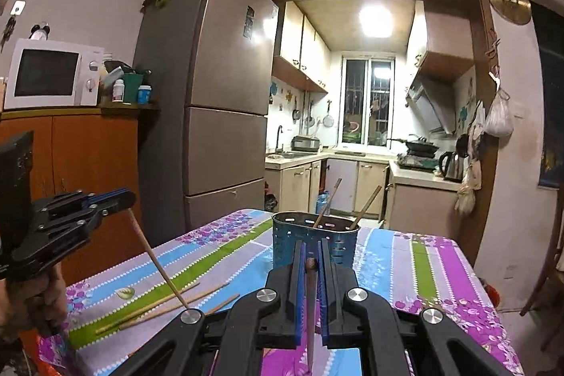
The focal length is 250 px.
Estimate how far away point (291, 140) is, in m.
3.277
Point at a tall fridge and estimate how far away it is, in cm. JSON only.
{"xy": [205, 45], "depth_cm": 80.2}
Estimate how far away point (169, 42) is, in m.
0.849
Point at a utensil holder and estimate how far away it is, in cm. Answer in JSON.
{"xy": [291, 226], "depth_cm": 40.2}
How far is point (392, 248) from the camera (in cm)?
63.5
